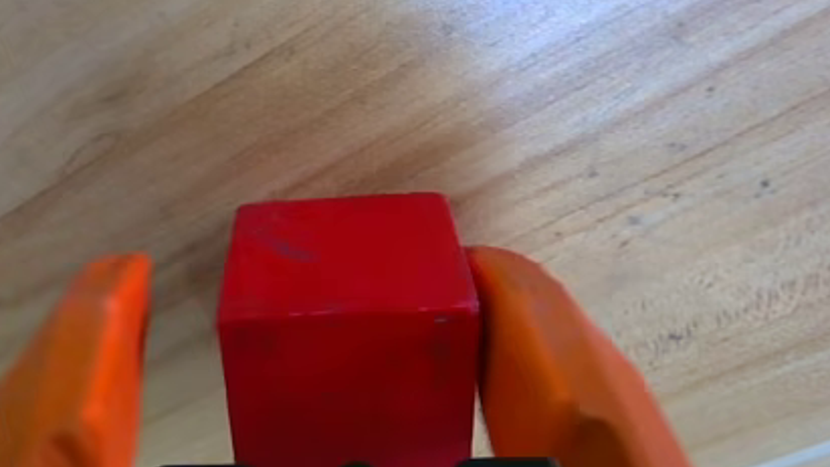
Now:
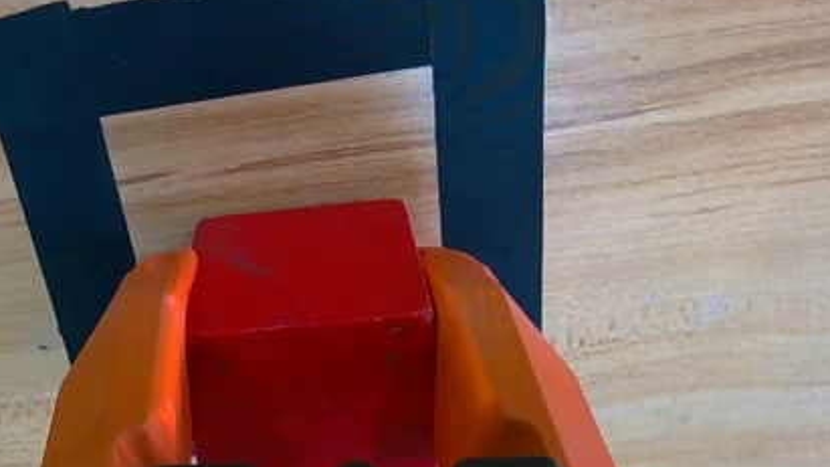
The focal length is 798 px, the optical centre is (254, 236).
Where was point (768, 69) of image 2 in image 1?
out of view
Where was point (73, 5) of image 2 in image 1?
out of view
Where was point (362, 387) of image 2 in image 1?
moved
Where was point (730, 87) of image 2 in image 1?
out of view
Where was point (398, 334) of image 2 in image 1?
moved
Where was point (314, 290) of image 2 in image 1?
moved
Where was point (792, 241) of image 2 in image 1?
out of view
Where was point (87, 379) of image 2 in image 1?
on the gripper
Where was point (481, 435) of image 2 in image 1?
on the gripper
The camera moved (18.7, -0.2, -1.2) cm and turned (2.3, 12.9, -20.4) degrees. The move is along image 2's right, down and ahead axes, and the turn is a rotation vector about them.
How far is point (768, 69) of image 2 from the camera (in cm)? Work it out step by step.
In image 1: out of view, so can't triangulate
Depth: about 14.2 cm
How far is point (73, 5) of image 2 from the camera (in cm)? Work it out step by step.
In image 1: out of view, so can't triangulate
Depth: about 14.1 cm
